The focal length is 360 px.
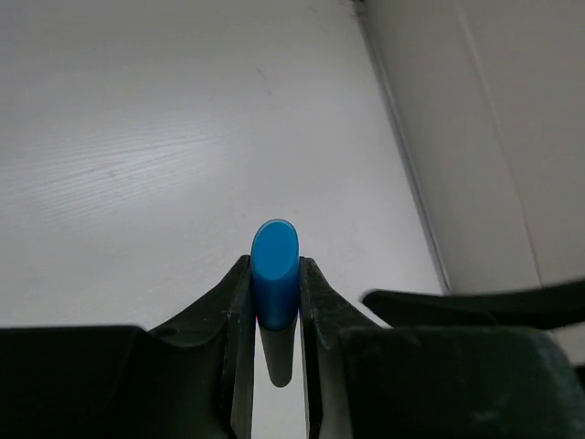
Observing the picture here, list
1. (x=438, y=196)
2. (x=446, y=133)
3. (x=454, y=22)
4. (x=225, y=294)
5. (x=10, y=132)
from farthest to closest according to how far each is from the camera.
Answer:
(x=438, y=196)
(x=446, y=133)
(x=454, y=22)
(x=10, y=132)
(x=225, y=294)

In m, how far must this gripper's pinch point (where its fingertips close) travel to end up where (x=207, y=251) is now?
0.302

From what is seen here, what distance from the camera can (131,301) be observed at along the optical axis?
37.6 centimetres

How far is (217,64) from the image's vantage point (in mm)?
470

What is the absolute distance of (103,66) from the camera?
0.385m

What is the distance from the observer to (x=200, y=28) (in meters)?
0.460

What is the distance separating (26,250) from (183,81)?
0.832 ft

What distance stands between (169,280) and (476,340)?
0.405 metres

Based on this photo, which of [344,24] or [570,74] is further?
[344,24]

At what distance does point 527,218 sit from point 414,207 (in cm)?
19.8

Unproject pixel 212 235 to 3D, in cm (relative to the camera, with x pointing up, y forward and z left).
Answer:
(-1.3, 44.0, 10.1)

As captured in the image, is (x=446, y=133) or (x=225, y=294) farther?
(x=446, y=133)

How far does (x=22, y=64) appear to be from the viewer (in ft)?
1.119

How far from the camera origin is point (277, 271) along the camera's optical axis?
0.369 ft

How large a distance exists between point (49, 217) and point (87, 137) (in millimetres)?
90

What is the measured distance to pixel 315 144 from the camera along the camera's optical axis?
0.561 m

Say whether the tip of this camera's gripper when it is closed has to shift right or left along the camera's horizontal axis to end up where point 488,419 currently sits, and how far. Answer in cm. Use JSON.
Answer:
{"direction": "right", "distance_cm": 2.2}

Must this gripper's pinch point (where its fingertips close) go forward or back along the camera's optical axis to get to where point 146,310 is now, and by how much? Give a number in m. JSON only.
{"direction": "forward", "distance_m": 0.235}

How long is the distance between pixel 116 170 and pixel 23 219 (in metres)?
0.097

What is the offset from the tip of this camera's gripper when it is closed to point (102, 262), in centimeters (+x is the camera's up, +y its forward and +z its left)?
(-2.2, 21.5, 19.1)

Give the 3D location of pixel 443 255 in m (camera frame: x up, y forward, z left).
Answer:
(-0.067, 0.774, -0.323)

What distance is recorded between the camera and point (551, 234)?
0.622m

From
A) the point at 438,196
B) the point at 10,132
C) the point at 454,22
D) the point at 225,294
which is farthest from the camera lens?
the point at 438,196

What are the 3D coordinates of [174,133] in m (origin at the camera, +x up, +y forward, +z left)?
(0.108, 0.424, 0.144)

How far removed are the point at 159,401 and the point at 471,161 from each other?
747 mm

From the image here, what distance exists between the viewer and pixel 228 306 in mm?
90

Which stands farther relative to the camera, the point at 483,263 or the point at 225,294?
the point at 483,263
